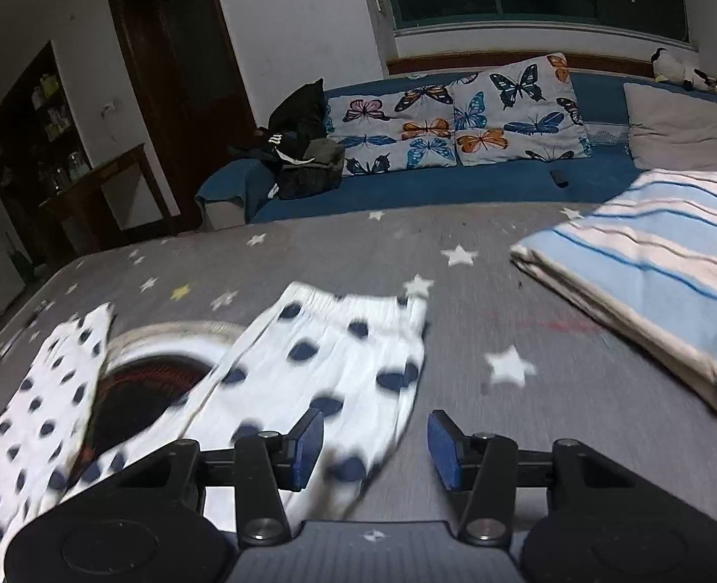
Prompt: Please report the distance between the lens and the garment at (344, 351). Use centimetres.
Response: Approximately 23.0 cm.

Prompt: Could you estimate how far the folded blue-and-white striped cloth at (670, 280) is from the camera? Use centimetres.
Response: It's about 17.0 cm away.

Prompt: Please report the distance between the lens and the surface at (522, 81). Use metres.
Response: 1.331 m from the camera.

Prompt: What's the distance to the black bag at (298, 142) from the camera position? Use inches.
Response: I'd say 58.8 in.

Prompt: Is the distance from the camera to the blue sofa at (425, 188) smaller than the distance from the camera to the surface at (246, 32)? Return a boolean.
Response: True

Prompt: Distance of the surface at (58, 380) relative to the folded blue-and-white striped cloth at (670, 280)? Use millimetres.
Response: 512 mm

